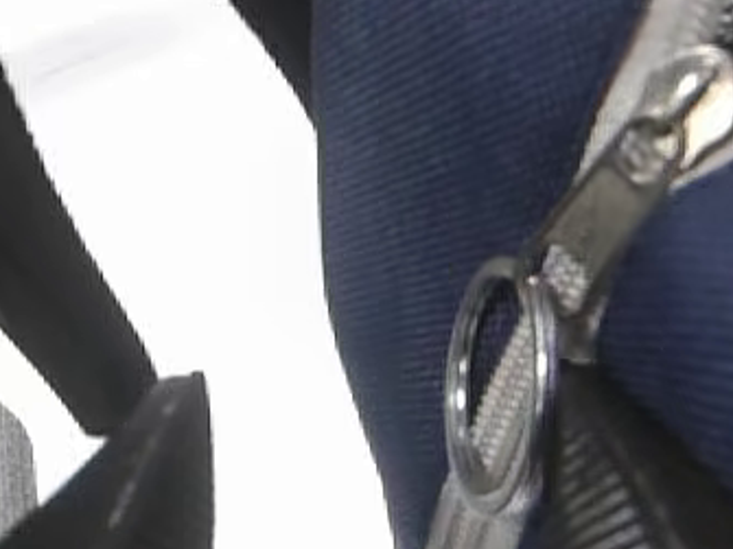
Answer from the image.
* **sensor-to-spot at pixel (432, 447) distance (cm):** 13.2
* **the spot at pixel (541, 399) camera distance (cm):** 11.1
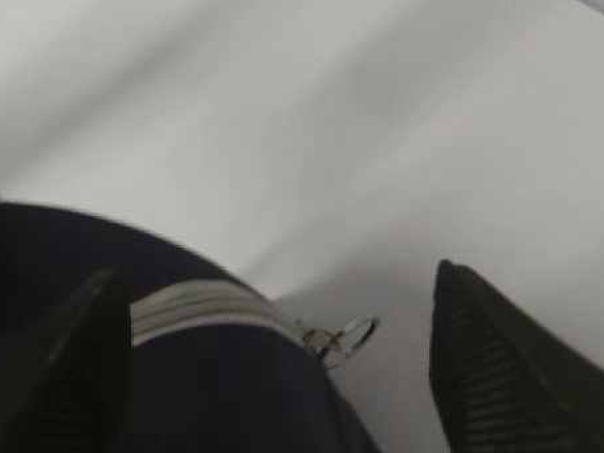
* **sensor-to-spot at pixel (50, 49) distance (cm):** 51.4
* **the spot at pixel (391, 341) camera distance (cm):** 32.1
